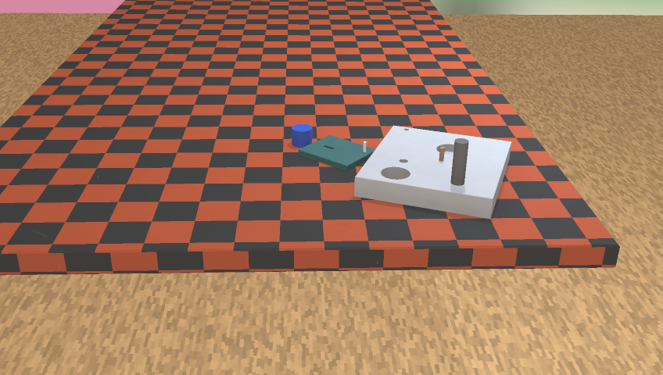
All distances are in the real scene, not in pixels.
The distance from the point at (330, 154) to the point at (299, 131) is 6.2cm.
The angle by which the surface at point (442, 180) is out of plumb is 90°.
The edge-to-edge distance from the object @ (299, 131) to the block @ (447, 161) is 10.4cm.
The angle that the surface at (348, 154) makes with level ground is 0°.
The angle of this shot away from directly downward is 64°.
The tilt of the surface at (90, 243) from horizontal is 0°.
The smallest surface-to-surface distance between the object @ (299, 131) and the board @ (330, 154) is 0.7cm.
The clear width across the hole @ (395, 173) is 3.6cm.
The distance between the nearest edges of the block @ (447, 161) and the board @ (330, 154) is 0.8cm.
